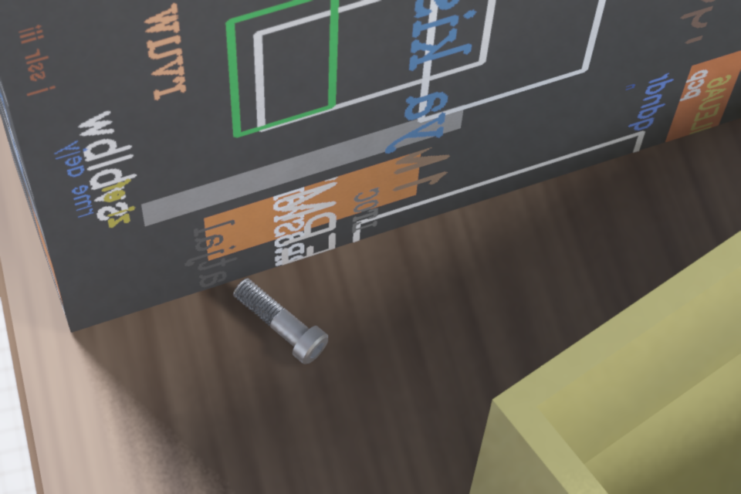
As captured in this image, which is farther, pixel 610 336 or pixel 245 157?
pixel 245 157

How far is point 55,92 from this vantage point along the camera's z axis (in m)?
0.35

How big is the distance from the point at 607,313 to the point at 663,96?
5.7cm

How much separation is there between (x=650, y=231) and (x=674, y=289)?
0.09m

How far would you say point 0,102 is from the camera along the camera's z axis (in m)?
0.40

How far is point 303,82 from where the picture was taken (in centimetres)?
38.2

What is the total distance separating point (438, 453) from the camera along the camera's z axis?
432mm

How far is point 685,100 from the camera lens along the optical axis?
1.500 ft

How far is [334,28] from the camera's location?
1.206 feet

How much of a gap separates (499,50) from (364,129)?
1.40 inches

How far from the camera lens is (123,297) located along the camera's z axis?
437mm

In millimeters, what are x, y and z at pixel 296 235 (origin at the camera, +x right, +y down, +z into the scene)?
(-18, -3, 442)

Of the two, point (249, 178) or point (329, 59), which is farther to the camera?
point (249, 178)

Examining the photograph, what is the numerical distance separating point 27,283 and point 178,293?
39 mm

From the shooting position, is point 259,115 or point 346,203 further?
point 346,203

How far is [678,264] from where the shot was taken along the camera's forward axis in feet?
1.50

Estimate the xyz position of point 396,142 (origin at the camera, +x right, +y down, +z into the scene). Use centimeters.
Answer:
(0.6, -2.5, 42.0)
